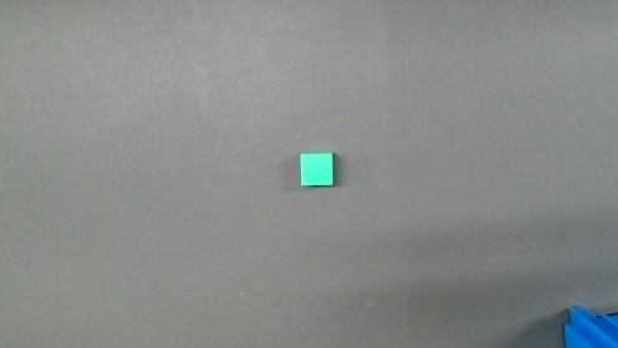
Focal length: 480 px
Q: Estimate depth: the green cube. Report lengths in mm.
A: about 556 mm
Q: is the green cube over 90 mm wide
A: no
